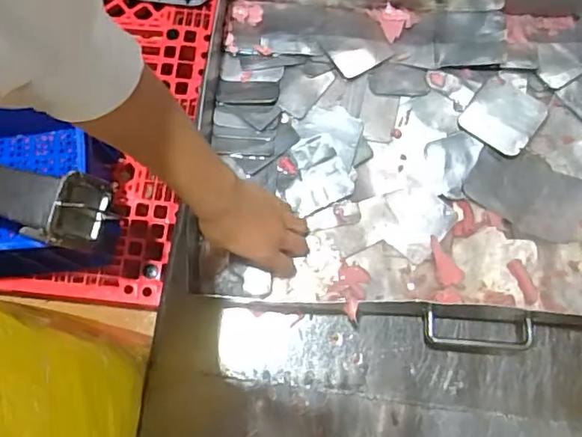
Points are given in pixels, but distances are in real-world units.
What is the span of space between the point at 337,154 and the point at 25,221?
23.05 inches

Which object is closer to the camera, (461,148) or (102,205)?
(461,148)

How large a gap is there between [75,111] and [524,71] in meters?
0.55

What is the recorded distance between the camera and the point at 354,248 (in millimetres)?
670

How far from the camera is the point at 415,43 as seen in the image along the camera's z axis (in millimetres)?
725

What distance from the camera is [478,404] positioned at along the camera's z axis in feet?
2.18

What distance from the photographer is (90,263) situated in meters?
1.23

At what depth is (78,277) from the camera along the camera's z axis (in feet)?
4.08

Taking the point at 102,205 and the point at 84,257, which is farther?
the point at 84,257

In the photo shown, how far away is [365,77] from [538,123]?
0.22 meters

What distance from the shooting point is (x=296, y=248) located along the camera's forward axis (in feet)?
2.13

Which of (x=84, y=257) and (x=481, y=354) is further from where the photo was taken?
(x=84, y=257)

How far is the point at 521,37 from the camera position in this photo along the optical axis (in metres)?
0.72

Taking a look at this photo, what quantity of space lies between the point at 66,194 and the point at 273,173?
42.1cm

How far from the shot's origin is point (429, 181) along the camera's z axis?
0.69 meters

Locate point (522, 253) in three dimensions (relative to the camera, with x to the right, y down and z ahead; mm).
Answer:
(275, 41, 663)

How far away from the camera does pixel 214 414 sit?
26.17 inches

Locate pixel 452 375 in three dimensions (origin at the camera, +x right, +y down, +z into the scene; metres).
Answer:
(0.195, 0.189, 0.673)

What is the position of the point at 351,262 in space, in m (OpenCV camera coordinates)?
(0.072, 0.052, 0.668)

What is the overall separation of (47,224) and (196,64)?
0.61 m

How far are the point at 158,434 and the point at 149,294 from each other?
60.3 cm

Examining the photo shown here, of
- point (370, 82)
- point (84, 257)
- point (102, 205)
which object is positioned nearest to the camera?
point (370, 82)

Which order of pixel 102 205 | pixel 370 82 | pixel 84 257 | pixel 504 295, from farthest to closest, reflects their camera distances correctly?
1. pixel 84 257
2. pixel 102 205
3. pixel 370 82
4. pixel 504 295
